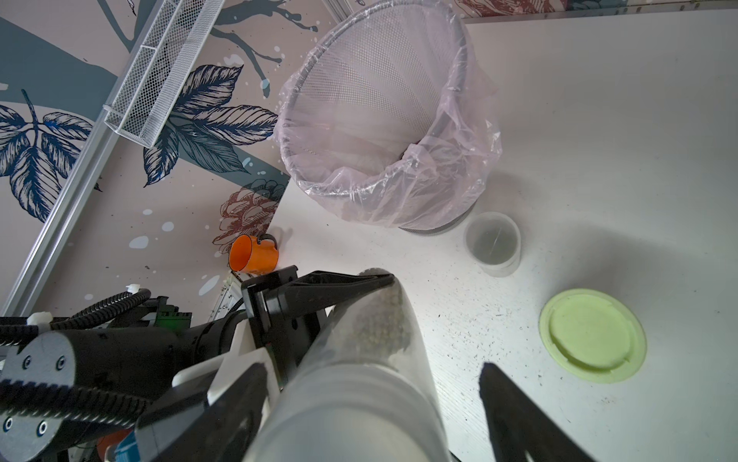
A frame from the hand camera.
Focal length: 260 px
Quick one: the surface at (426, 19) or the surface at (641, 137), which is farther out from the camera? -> The surface at (641, 137).
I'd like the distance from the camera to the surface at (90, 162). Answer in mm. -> 465 millimeters.
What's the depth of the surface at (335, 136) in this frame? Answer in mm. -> 397 millimeters.
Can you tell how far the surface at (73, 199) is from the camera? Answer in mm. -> 466 millimeters.
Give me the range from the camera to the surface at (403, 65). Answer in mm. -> 373 millimeters.
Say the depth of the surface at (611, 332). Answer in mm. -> 243 millimeters.
